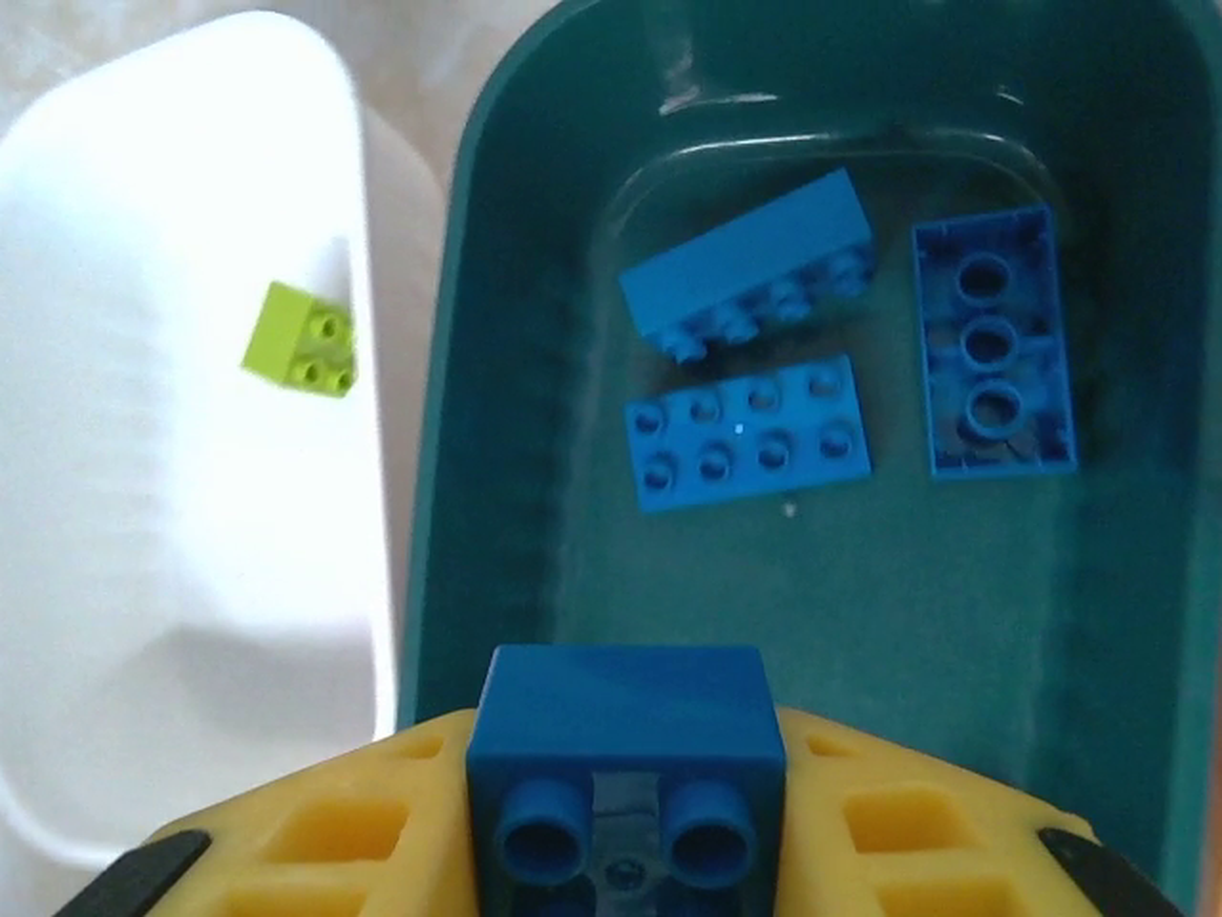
Seen from the wrist camera, is moving the blue lego at [757, 268] toward the green lego at [298, 348] a move to the right or to the left?

Left

Is the measured width of the blue lego at [757, 268] below 5 cm?

Yes

From the blue brick at [995, 363] to the blue lego at [757, 268]: what is the 3D move in camera-relative left/right, up/down and forward/back?

Left: 5.6 cm, up: 2.6 cm, forward: 1.1 cm

